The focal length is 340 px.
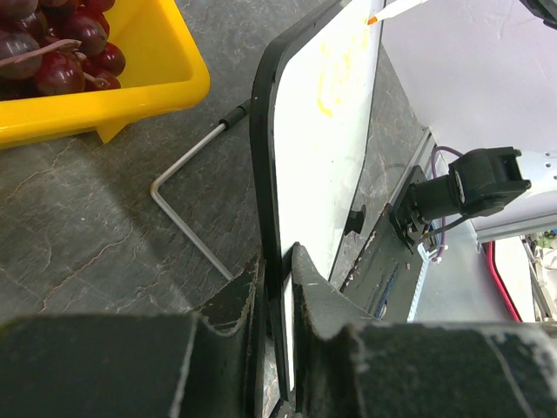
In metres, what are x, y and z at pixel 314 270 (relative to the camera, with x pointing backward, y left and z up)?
(-0.116, -0.010, -0.021)

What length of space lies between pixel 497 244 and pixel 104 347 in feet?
3.28

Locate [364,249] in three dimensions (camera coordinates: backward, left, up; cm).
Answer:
(-40.5, -9.5, -4.7)

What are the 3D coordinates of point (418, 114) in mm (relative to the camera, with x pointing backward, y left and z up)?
(-760, -301, 213)

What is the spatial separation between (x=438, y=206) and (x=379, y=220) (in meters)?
0.12

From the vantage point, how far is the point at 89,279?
179 millimetres

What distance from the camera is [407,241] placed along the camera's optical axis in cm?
48.5

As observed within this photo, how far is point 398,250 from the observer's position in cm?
46.9

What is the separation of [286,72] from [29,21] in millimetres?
111

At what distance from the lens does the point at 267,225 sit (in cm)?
11.7

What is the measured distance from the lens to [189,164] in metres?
0.25

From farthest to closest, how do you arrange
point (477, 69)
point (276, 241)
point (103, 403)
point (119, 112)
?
1. point (477, 69)
2. point (119, 112)
3. point (276, 241)
4. point (103, 403)

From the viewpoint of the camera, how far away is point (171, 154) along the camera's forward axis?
23.9cm

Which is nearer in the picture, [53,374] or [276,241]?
[53,374]

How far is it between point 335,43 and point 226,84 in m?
0.17

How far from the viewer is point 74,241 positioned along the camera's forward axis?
0.18 m

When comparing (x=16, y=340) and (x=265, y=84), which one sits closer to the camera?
(x=16, y=340)

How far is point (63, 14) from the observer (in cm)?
17.3

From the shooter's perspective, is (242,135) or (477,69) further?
(477,69)

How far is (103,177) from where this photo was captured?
0.653 feet

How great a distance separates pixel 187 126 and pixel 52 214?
11.5 centimetres

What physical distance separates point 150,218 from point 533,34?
0.73m

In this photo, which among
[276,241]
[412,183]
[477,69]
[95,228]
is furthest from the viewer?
[477,69]
